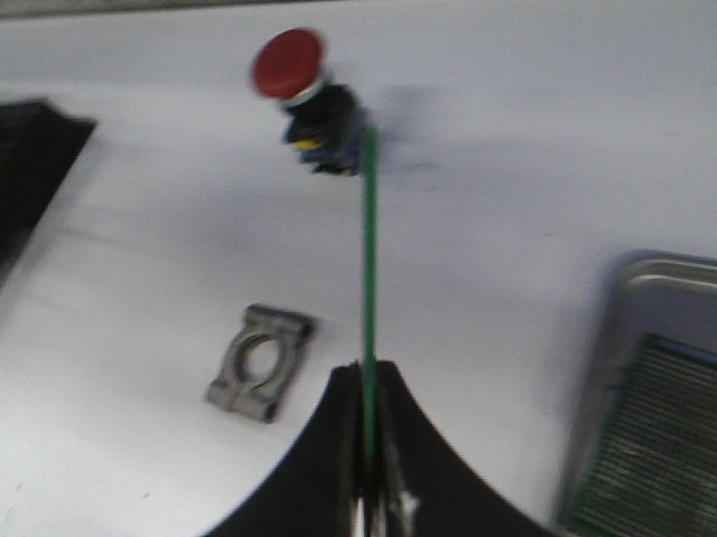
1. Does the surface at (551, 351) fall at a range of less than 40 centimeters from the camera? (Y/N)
Y.
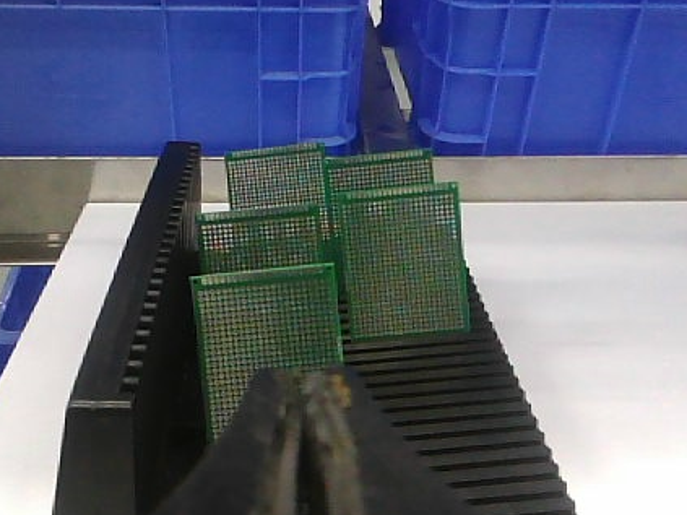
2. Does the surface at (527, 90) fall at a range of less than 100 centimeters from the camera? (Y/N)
Y.
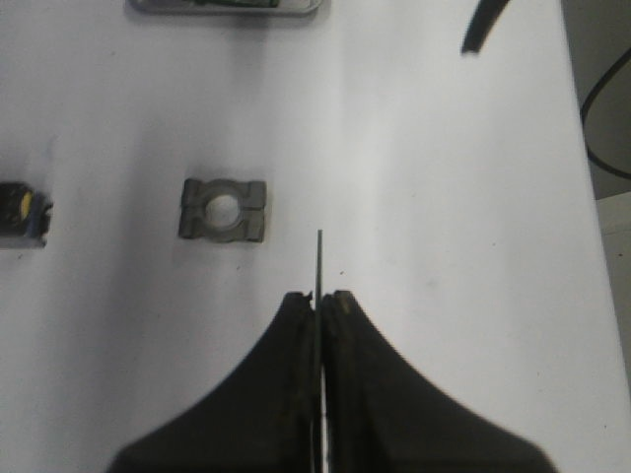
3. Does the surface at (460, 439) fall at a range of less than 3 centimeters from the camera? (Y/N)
N.
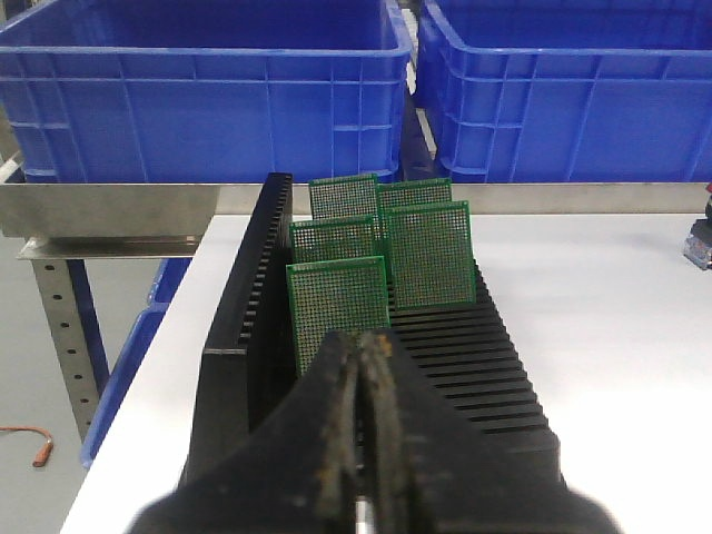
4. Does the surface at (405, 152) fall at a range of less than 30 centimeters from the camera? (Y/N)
N.
